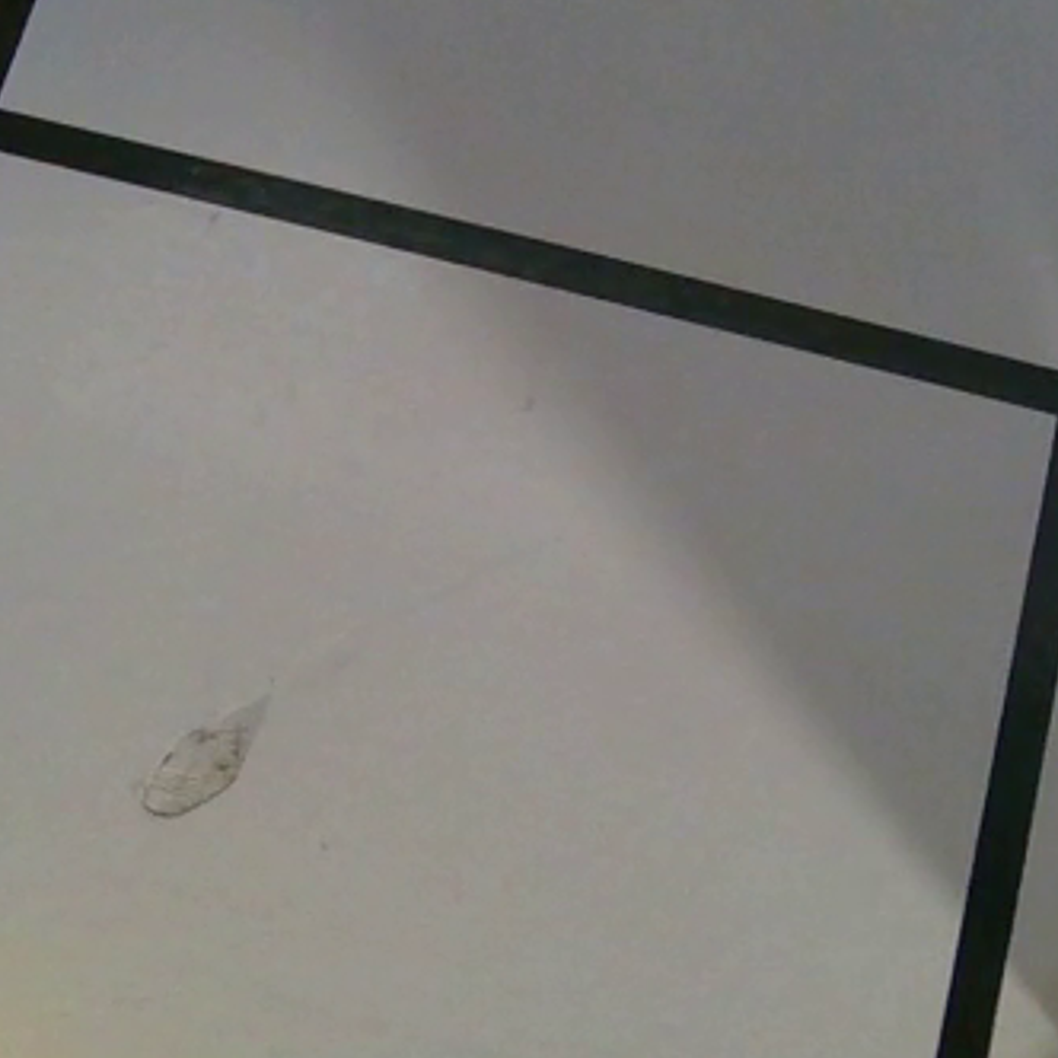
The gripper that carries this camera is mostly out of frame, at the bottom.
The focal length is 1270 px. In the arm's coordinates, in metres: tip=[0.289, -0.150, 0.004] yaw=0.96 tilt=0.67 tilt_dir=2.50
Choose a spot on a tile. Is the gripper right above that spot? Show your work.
Tile: at (772, 46)
Spot straight below the gripper: (506, 1019)
Offset right in the image: about 0.023 m
Offset up in the image: about 0.082 m
Image right, in the arm's axes = (cos(yaw), sin(yaw)) = (cos(0.96), sin(0.96)) = (0.574, 0.819)
Image up, in the arm's axes = (-sin(yaw), cos(yaw)) = (-0.819, 0.574)
Move = offset right * image right + offset up * image up = 0.023 * (0.574, 0.819) + 0.082 * (-0.819, 0.574) = (-0.054, 0.066) m
New position = tip + move = (0.289, -0.150) + (-0.054, 0.066) = (0.235, -0.084) m
Length of the move = sqrt((-0.054)^2 + 0.066^2) = 0.085 m
Lined up (within 0.02 m)? 0.085 >= 0.02, so no
